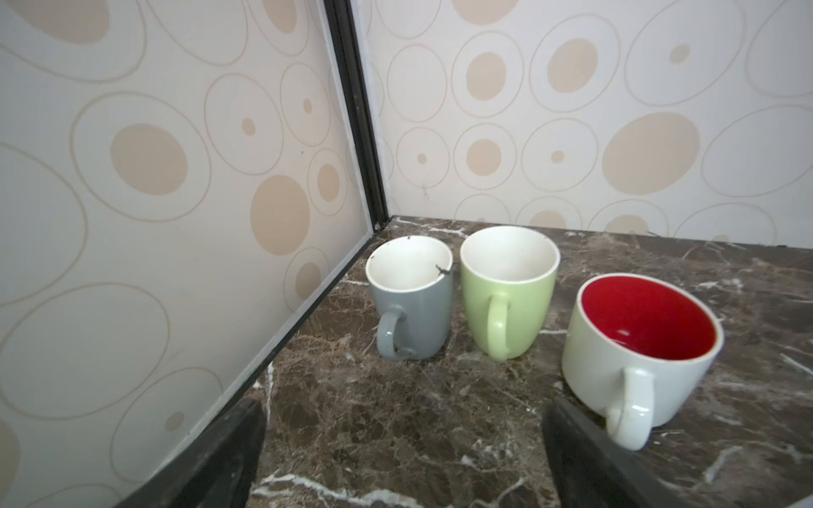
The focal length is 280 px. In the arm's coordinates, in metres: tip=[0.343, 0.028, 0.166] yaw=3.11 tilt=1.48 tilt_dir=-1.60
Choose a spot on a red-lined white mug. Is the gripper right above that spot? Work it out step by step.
Red-lined white mug: at (645, 334)
Going straight down, the gripper lands: below the picture
Error right in the picture ~ 0.201 m
Error up in the picture ~ 0.119 m
Picture right, in the arm's axes = (cos(yaw), sin(yaw)) = (cos(3.11), sin(3.11)) = (-1.000, 0.032)
Picture up, in the arm's axes = (-sin(yaw), cos(yaw)) = (-0.032, -1.000)
Move = error right * picture right + error up * picture up = 0.201 * (-1.000, 0.032) + 0.119 * (-0.032, -1.000) = (-0.205, -0.113) m
Target = tip + move = (0.343, 0.028) + (-0.205, -0.113) = (0.138, -0.085) m
Length of the move = sqrt((-0.205)**2 + (-0.113)**2) = 0.234 m
Lined up (within 0.02 m)? 0.234 >= 0.02, so no
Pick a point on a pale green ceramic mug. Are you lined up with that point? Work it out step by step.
Pale green ceramic mug: at (509, 256)
Going straight down, the gripper lands: below the picture
Error right in the picture ~ 0.104 m
Error up in the picture ~ 0.189 m
Picture right, in the arm's axes = (cos(yaw), sin(yaw)) = (cos(3.11), sin(3.11)) = (-1.000, 0.032)
Picture up, in the arm's axes = (-sin(yaw), cos(yaw)) = (-0.032, -1.000)
Move = error right * picture right + error up * picture up = 0.104 * (-1.000, 0.032) + 0.189 * (-0.032, -1.000) = (-0.110, -0.186) m
Target = tip + move = (0.343, 0.028) + (-0.110, -0.186) = (0.233, -0.158) m
Length of the move = sqrt((-0.110)**2 + (-0.186)**2) = 0.216 m
Lined up (within 0.02 m)? 0.216 >= 0.02, so no
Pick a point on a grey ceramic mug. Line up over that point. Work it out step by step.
Grey ceramic mug: at (407, 269)
Going straight down, the gripper lands: below the picture
Error right in the picture ~ 0.000 m
Error up in the picture ~ 0.192 m
Picture right, in the arm's axes = (cos(yaw), sin(yaw)) = (cos(3.11), sin(3.11)) = (-1.000, 0.032)
Picture up, in the arm's axes = (-sin(yaw), cos(yaw)) = (-0.032, -1.000)
Move = error right * picture right + error up * picture up = 0.000 * (-1.000, 0.032) + 0.192 * (-0.032, -1.000) = (-0.006, -0.192) m
Target = tip + move = (0.343, 0.028) + (-0.006, -0.192) = (0.337, -0.164) m
Length of the move = sqrt((-0.006)**2 + (-0.192)**2) = 0.192 m
Lined up before moving (within 0.02 m)? 0.192 >= 0.02, so no
